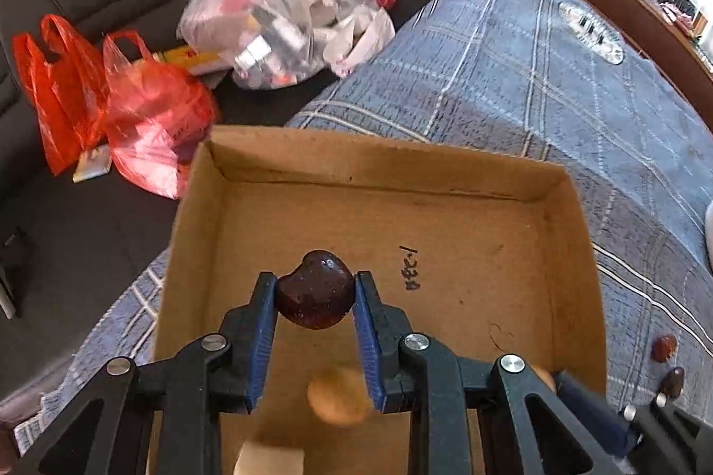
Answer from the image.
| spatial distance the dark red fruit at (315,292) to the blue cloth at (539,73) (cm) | 28.9 |
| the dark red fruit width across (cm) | 2.9 |
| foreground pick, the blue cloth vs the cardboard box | cardboard box |
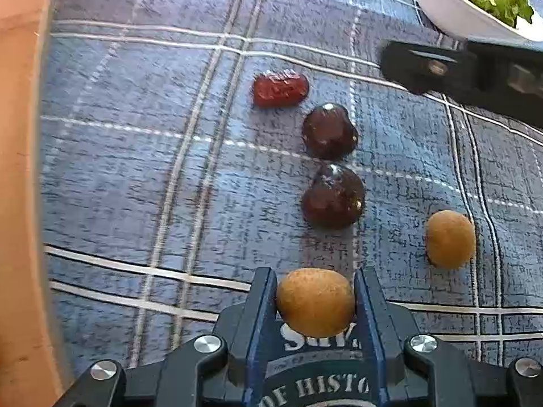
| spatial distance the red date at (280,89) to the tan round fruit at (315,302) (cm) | 11.2 |
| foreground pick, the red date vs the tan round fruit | tan round fruit |
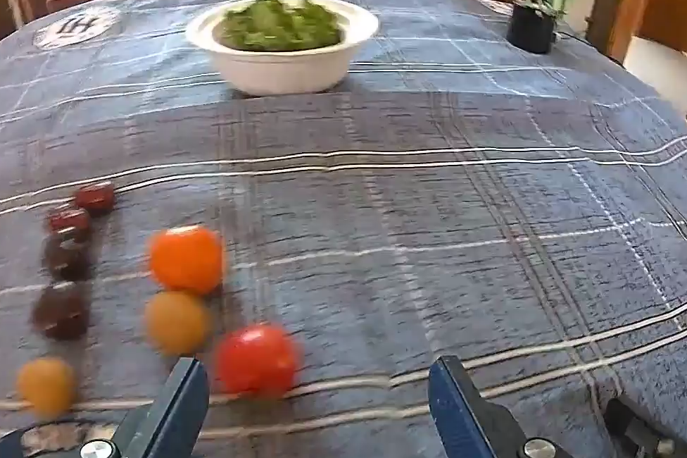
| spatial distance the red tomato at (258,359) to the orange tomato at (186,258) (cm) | 6.9 |
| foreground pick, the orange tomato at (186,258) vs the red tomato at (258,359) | red tomato |
